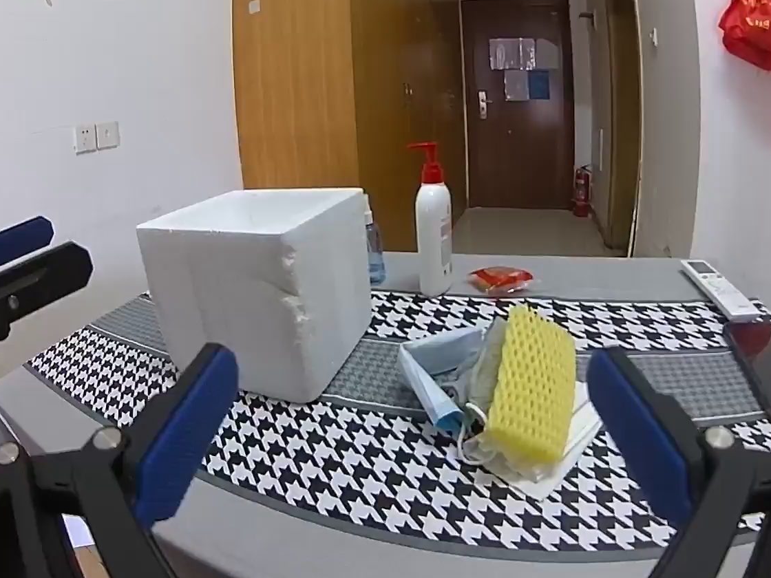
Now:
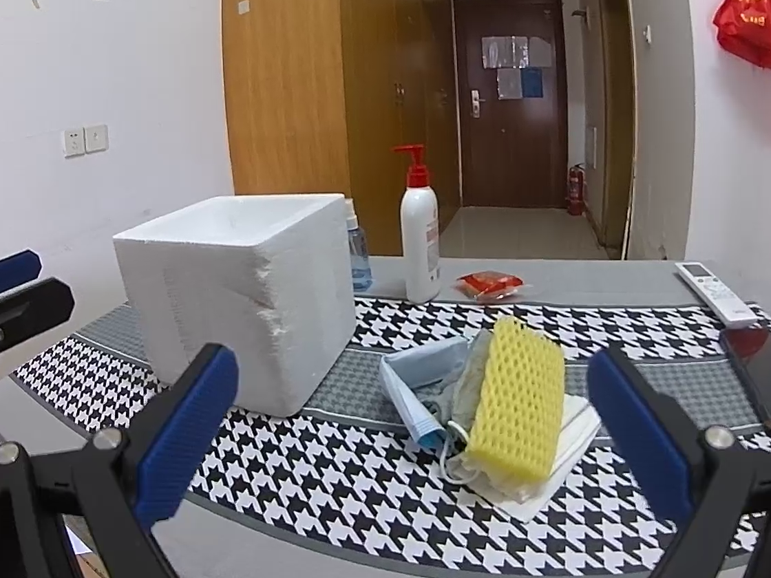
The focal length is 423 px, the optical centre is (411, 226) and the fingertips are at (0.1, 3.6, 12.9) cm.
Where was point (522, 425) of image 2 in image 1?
[536, 406]
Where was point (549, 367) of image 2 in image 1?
[561, 354]
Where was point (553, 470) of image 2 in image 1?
[566, 451]
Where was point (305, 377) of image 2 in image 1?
[324, 365]
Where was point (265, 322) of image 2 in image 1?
[290, 309]
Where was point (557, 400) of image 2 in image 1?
[569, 385]
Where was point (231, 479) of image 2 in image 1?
[252, 463]
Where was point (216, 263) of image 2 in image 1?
[241, 252]
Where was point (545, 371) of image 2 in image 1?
[558, 357]
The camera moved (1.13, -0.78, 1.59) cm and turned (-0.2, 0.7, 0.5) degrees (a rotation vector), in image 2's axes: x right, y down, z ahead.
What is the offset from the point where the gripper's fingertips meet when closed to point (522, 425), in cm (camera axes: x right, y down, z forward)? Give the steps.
Match in image 1: (536, 406)
Lens distortion: too large to triangulate
Estimated depth ≈ 24.3 cm
Right of the camera ≈ 7.0 cm
Down from the camera ≈ 12.7 cm
Offset = (right, down, depth) - fingertips = (7.0, 12.7, 24.3) - (0.1, 3.6, 12.9) = (6.9, 9.1, 11.4) cm
Between the fingers? no
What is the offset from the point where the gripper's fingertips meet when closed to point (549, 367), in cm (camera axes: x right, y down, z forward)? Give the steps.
Match in image 1: (561, 354)
Lens distortion: too large to triangulate
Estimated depth ≈ 28.7 cm
Right of the camera ≈ 10.1 cm
Down from the camera ≈ 10.4 cm
Offset = (right, down, depth) - fingertips = (10.1, 10.4, 28.7) - (0.1, 3.6, 12.9) = (10.0, 6.8, 15.8) cm
Between the fingers? no
